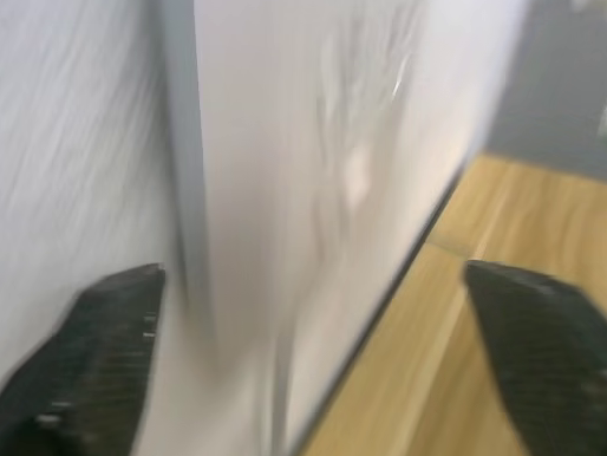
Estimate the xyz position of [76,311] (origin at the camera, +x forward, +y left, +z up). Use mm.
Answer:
(70, 35, -13)

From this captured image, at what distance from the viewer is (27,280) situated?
0.086m

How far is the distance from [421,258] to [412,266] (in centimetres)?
1.5

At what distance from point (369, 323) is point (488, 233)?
161 millimetres

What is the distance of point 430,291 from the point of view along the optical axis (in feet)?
1.229

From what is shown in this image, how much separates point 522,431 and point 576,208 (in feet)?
1.550

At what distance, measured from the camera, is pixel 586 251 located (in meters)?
0.421

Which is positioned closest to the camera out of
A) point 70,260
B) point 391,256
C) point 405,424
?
point 70,260

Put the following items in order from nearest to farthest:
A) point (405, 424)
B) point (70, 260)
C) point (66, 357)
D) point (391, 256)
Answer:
point (66, 357) < point (70, 260) < point (405, 424) < point (391, 256)

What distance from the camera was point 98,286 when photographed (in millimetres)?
75

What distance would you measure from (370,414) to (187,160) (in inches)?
9.20

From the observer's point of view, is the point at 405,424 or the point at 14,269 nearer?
the point at 14,269

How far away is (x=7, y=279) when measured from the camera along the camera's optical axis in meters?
0.082

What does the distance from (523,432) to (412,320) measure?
273 mm

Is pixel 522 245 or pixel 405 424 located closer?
pixel 405 424

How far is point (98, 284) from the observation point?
76 mm

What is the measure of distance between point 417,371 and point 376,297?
82mm

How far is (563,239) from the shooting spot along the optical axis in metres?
0.437

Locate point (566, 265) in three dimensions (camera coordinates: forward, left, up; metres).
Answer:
(0.404, -0.223, -0.032)

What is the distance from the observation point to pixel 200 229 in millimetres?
103

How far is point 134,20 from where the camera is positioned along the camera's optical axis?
0.084 metres

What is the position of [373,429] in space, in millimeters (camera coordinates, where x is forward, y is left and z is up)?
(273, -41, -118)
